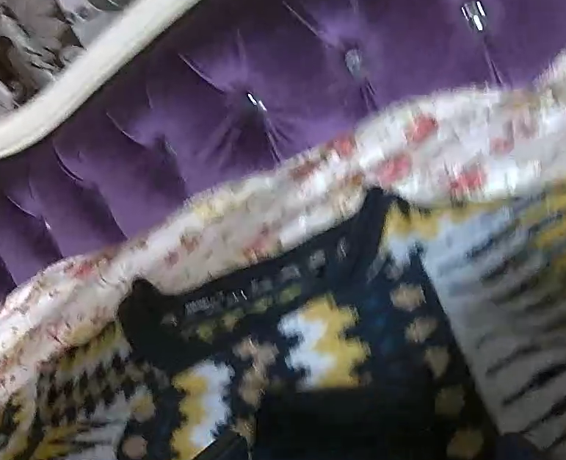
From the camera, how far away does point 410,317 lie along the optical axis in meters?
0.19

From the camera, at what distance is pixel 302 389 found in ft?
0.64

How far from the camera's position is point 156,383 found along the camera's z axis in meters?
0.26

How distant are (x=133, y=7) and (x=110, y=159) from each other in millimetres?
141

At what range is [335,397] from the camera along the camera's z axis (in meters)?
0.18

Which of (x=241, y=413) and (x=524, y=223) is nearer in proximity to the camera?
(x=524, y=223)

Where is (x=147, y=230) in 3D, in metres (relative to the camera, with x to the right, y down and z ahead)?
(-0.120, -0.002, 0.478)

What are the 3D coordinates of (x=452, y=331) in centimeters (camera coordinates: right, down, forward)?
(5.6, 3.3, 17.4)

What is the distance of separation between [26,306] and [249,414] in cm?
37.1

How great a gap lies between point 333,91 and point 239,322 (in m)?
0.21

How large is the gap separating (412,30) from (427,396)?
0.29 m

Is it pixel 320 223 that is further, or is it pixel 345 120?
pixel 345 120

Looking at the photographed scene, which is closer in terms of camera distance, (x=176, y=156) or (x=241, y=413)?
(x=241, y=413)

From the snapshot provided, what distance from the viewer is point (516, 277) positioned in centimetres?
17.2

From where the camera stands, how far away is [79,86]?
1.633 ft

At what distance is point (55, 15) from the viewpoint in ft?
1.56

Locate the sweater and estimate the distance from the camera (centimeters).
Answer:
(365,366), 18.7 centimeters

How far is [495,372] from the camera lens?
14.9 cm
